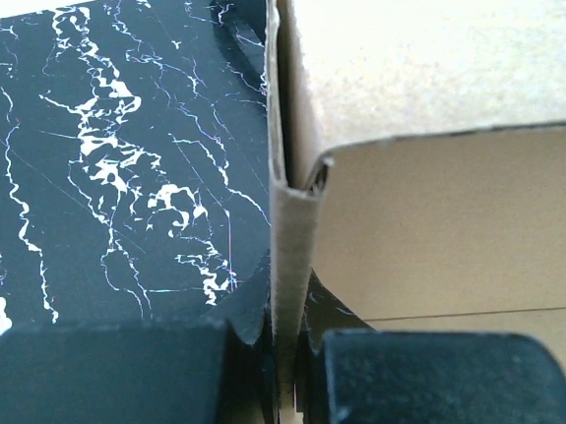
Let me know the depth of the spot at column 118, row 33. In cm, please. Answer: Roughly 40.1 centimeters
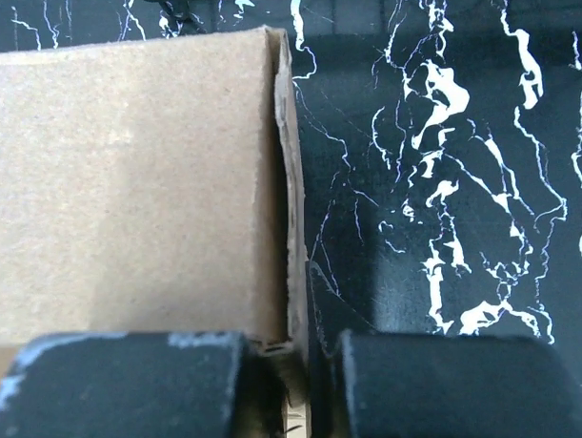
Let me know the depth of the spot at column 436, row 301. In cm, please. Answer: Roughly 21.9 centimeters
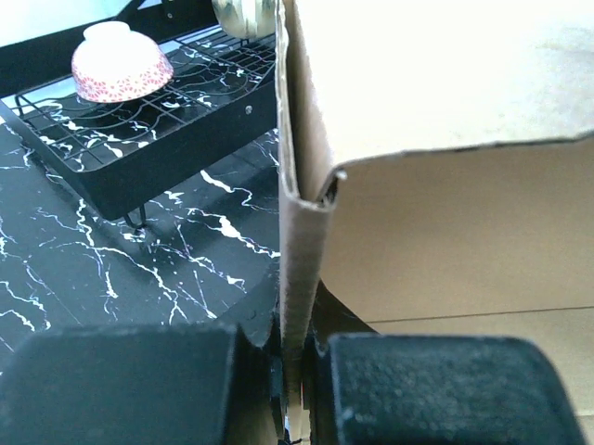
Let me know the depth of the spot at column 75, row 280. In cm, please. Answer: Roughly 27.5 centimeters
